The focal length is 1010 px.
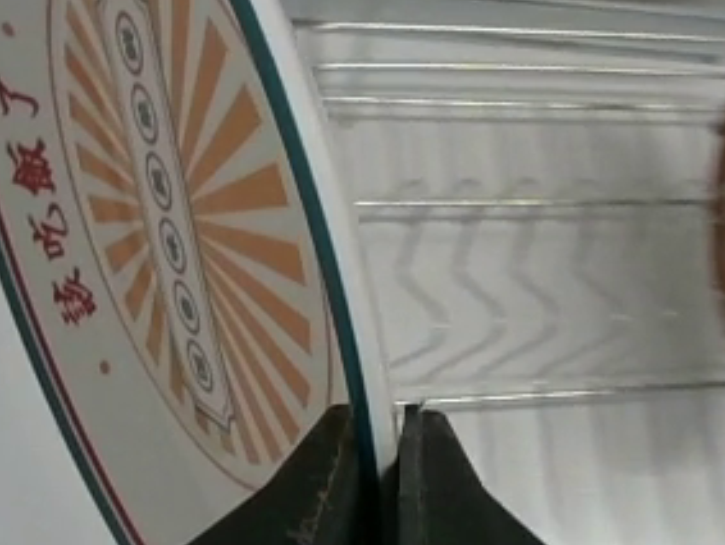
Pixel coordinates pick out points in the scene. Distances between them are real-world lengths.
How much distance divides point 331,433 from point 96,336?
0.130m

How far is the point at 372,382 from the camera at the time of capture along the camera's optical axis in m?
0.130

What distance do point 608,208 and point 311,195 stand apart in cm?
46.8

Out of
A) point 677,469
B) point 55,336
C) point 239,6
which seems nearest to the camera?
point 239,6

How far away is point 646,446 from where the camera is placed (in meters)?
0.522

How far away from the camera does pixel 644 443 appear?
1.713 feet

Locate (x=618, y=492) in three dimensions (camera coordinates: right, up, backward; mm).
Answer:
(133, -114, -509)

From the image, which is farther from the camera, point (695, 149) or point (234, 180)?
point (695, 149)

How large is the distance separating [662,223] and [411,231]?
15.0 cm

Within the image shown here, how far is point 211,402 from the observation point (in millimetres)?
204

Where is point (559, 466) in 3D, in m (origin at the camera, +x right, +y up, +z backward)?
(0.102, -0.100, -0.510)

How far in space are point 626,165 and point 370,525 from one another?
1.628 ft

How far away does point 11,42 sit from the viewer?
0.228 m

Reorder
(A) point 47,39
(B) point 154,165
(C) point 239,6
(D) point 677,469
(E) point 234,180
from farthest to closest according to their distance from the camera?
(D) point 677,469 → (A) point 47,39 → (B) point 154,165 → (E) point 234,180 → (C) point 239,6

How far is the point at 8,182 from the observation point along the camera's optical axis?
254 millimetres

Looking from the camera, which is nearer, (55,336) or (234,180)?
(234,180)

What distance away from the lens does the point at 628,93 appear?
1.990 ft

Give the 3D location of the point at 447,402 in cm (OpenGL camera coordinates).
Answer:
(4.4, -6.7, -51.3)

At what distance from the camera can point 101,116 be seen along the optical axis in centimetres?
20.9

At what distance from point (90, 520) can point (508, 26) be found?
0.366 m

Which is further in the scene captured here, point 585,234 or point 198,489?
point 585,234

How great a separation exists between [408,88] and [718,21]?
0.220m

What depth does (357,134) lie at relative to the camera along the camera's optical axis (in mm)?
563
